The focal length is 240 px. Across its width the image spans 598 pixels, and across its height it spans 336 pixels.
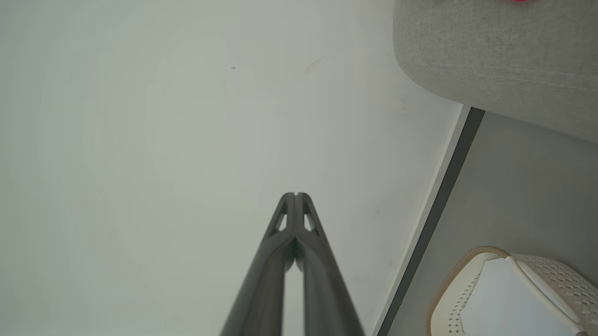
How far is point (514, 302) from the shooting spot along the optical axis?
361 millimetres

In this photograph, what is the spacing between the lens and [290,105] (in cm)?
53.7

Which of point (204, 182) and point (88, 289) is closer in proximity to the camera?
point (204, 182)

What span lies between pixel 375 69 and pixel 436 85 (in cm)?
23.9

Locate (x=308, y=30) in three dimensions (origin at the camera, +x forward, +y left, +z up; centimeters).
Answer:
(48.5, -1.8, 27.3)

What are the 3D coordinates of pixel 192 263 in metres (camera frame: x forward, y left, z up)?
(0.692, 0.325, -0.288)

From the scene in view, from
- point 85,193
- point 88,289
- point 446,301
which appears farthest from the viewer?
point 88,289

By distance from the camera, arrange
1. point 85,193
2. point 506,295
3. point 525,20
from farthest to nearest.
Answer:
point 85,193, point 506,295, point 525,20

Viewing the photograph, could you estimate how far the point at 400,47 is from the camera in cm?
34.8

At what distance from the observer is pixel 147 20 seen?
456mm

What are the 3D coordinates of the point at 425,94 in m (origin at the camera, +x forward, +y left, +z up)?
(0.543, -0.285, 0.167)

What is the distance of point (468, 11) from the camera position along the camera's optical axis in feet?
0.677

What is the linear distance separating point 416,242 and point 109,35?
0.904m

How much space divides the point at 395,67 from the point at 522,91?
1.211 ft

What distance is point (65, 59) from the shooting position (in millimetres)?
467

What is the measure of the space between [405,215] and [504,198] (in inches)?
9.15

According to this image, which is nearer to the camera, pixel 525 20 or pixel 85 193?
pixel 525 20

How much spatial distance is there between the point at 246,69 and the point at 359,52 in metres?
0.239

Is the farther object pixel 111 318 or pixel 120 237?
pixel 111 318

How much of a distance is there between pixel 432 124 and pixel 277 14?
42.2cm

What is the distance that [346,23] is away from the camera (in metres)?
0.483

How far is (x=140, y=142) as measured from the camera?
1.787 ft

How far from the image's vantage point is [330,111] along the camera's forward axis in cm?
54.7
